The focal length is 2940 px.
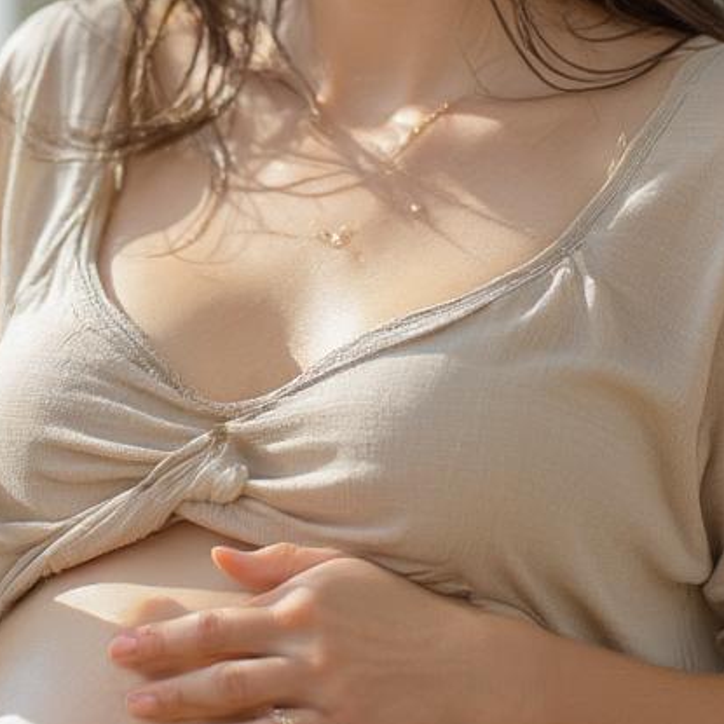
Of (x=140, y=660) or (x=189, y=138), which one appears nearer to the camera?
(x=140, y=660)

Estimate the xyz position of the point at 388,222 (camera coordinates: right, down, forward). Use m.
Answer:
(0.02, -0.09, 1.80)

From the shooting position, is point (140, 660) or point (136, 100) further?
point (136, 100)

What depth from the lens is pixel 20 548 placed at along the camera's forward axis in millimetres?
1783

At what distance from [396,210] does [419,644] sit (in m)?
0.31

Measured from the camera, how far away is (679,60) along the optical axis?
180cm

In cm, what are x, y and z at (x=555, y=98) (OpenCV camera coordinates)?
(12, -16, 183)

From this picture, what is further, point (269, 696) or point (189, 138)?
point (189, 138)

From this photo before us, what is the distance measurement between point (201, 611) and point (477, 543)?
0.53 feet

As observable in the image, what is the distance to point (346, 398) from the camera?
1.68 m

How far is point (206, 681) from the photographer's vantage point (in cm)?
161

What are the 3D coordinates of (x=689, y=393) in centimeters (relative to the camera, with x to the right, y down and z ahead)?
(19, 2, 169)

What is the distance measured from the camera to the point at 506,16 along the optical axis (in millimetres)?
1873

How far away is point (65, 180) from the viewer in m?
1.91

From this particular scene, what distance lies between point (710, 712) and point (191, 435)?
0.33 m

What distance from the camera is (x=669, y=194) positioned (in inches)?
67.9

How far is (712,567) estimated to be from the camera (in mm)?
1772

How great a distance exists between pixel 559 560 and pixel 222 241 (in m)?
0.31

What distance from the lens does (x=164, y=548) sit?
173 centimetres

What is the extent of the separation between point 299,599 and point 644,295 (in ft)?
0.91

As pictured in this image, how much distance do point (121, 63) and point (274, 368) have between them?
1.03 feet
